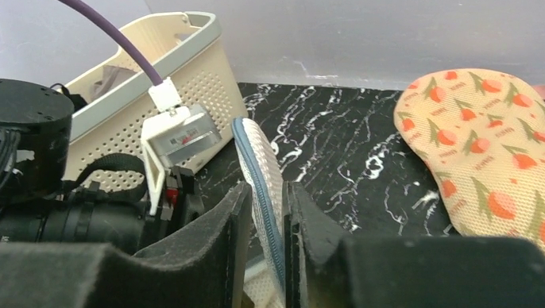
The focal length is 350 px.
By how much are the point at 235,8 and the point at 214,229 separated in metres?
0.66

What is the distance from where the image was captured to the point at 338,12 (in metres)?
0.57

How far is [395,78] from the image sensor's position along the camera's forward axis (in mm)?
583

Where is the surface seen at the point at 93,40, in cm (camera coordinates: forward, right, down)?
(72.2, -37.2, -23.7)

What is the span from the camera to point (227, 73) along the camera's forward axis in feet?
1.85

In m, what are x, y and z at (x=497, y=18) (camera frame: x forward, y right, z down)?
(0.447, 0.304, -0.183)

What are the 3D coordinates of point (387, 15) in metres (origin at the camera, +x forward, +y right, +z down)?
(0.526, 0.179, -0.216)

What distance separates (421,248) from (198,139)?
8.14 inches

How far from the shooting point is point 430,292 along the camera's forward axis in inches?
1.21

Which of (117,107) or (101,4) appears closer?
(117,107)

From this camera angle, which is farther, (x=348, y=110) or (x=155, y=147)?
(x=348, y=110)

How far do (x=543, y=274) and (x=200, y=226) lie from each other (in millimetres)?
76

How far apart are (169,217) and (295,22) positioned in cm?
49.9

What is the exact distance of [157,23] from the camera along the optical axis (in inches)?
26.04

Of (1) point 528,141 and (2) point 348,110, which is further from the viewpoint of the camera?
(2) point 348,110

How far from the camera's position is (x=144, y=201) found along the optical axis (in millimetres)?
248

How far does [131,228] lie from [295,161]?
12.62 inches

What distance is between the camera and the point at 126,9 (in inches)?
30.06

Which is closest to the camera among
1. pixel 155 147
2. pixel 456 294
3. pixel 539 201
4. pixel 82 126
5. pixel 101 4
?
pixel 456 294

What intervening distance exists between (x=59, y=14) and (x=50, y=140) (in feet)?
2.00

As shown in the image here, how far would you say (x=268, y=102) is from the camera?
0.67 metres

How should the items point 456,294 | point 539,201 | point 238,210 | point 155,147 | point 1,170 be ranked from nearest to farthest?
point 456,294, point 238,210, point 1,170, point 155,147, point 539,201

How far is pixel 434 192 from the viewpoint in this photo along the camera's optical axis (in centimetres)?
40.1
